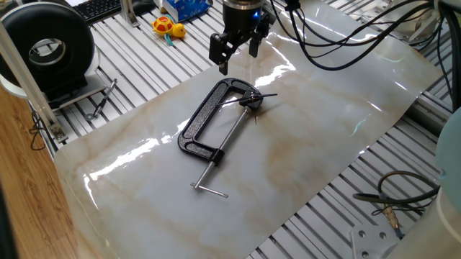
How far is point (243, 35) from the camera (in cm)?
66.1
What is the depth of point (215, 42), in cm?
64.3
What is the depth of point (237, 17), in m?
0.613
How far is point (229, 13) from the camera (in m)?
0.616
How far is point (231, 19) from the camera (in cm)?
62.2
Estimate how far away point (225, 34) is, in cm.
64.4
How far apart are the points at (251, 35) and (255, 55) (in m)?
0.071
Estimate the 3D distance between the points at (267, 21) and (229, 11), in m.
0.117
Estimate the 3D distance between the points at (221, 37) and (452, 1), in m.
0.378
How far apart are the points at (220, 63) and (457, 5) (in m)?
0.430
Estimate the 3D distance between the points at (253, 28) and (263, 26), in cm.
3.6
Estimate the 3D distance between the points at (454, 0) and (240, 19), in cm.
34.9
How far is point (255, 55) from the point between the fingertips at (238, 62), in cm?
4.3
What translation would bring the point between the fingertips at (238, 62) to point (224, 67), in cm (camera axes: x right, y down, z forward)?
-3.1, 1.7, -3.9
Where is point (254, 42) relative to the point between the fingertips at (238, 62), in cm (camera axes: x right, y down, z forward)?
3.5, -4.2, -1.0
